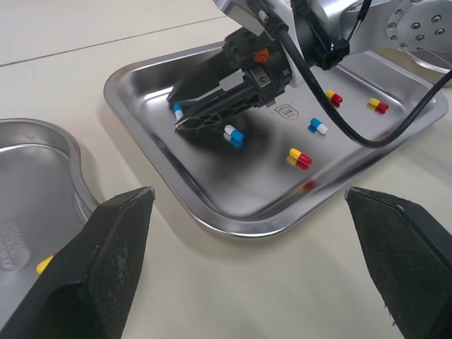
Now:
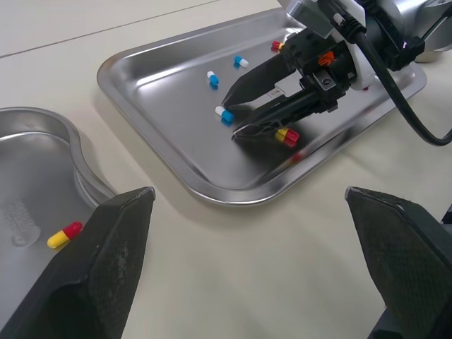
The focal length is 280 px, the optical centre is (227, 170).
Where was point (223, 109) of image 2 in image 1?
[233, 128]
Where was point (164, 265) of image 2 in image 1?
[160, 300]
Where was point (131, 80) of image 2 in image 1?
[139, 93]
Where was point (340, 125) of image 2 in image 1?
[356, 149]
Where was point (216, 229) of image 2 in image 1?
[219, 261]
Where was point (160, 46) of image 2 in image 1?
[171, 59]
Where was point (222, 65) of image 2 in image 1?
hidden
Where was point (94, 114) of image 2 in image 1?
[99, 127]
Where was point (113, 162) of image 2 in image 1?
[114, 180]
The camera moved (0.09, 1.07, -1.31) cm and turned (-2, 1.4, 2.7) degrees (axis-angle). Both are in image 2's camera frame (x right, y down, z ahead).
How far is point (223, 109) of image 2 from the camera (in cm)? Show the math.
In image 1: (233, 128)
Lens distortion: small
Corrected for the turn = (233, 128) rotated by (2, -1.4, -2.7) degrees = (224, 118)
Parallax in y = 118 - 109 = 9 px, too small to triangulate
Depth ≈ 26.0 cm
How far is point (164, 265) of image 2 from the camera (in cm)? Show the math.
In image 1: (160, 300)
Lens distortion: small
Corrected for the turn = (160, 300) rotated by (2, -1.4, -2.7) degrees = (160, 292)
Parallax in y = 292 - 265 = 27 px
Pixels from centre = 292 - 170 = 122 px
Depth = (focal length × move down - pixels from centre × move ahead) / parallax = (280 × 1.07 - 122 × (-1.31)) / 27 = (299.6 - (-159.82)) / 27 = 459.42 / 27 = 17.0 cm
